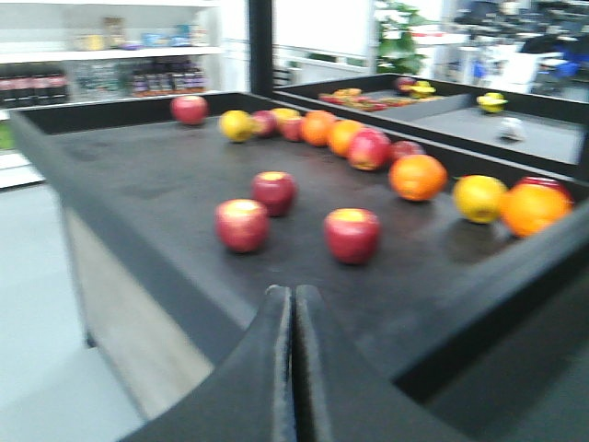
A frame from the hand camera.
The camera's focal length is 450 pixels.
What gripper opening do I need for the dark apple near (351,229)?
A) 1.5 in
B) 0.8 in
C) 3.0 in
C

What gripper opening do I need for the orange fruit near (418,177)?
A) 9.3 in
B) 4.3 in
B

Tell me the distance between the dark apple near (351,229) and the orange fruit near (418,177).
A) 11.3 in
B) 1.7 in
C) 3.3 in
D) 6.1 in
A

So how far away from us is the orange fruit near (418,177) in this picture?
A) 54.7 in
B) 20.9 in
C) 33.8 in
C

